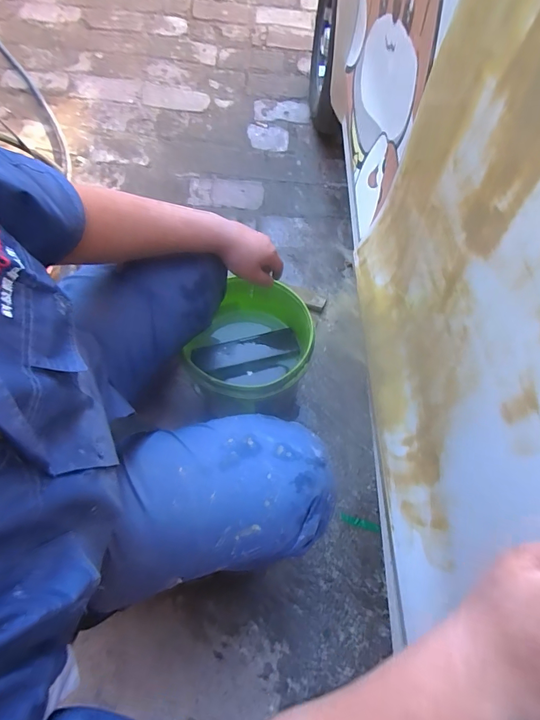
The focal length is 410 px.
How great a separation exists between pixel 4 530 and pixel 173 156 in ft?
4.206

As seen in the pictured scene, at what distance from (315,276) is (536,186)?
90.8cm

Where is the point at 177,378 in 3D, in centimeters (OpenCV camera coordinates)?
(-23.2, 4.6, 102.9)

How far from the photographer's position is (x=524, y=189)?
11.54 inches

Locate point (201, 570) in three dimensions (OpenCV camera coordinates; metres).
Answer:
(-0.083, 0.254, 0.502)

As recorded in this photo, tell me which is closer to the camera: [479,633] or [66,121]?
[479,633]

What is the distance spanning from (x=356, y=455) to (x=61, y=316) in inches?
28.84

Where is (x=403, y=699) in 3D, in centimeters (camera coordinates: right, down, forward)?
(8.2, 20.9, 25.5)

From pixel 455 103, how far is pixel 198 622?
0.924 m

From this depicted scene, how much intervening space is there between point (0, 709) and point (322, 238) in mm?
1187

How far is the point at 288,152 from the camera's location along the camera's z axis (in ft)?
4.408

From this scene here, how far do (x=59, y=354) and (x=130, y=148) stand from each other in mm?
1191

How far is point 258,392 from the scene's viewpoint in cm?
75.1

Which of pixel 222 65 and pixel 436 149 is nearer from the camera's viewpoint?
pixel 436 149

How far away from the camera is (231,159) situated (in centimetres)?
131.0

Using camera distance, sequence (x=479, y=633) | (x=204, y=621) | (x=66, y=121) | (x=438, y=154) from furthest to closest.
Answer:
1. (x=66, y=121)
2. (x=204, y=621)
3. (x=438, y=154)
4. (x=479, y=633)

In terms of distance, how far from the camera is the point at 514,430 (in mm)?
311

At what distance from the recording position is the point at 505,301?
12.55 inches

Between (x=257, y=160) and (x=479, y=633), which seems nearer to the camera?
(x=479, y=633)

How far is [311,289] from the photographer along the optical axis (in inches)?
45.79

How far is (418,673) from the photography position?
0.853 feet

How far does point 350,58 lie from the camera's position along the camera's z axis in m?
0.887

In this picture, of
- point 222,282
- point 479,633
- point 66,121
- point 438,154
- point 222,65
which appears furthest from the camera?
point 222,65
